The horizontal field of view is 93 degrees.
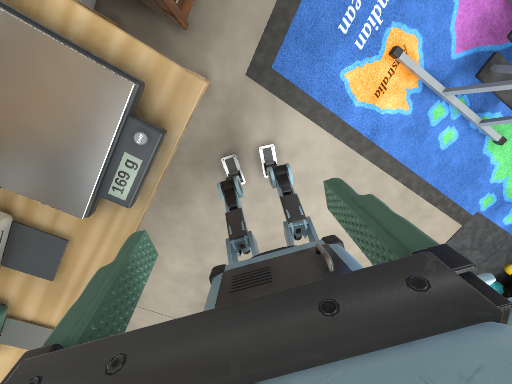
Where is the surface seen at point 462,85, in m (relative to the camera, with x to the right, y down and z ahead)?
(1.182, -0.610, 1.394)

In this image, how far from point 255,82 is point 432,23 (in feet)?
3.145

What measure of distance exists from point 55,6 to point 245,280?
1.933ft

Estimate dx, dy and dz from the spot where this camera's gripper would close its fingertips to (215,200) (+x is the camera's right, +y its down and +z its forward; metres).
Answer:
(-0.244, 0.037, 1.381)

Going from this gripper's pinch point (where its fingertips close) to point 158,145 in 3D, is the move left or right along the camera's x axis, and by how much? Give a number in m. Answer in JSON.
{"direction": "left", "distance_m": 0.172}

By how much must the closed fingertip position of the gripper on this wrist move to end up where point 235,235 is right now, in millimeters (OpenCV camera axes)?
(-59, 131, 676)

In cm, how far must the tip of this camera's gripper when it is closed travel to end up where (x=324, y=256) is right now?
37.3

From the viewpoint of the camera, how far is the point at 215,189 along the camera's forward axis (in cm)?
150.4

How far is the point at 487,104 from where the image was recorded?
1.452 m

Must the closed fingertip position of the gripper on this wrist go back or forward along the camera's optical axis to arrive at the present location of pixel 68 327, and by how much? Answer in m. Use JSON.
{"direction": "back", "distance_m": 0.064}

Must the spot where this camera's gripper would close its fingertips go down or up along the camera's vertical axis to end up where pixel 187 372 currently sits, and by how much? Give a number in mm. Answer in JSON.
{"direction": "down", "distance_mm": 20}

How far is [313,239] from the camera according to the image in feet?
2.565

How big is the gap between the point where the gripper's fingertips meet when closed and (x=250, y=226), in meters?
1.495

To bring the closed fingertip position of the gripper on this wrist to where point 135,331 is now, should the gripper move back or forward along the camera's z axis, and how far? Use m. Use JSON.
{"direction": "back", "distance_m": 0.088}

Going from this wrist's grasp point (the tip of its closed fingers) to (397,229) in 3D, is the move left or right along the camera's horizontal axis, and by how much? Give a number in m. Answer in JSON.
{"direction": "right", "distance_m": 0.064}

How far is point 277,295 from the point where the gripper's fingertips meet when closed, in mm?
92

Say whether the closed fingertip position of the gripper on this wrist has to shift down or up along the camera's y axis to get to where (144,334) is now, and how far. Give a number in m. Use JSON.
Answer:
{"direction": "down", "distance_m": 0.019}

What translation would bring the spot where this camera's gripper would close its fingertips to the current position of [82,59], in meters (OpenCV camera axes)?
(-0.262, -0.225, 0.231)

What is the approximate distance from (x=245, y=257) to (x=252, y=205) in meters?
0.411

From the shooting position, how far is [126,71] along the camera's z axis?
1.439 feet
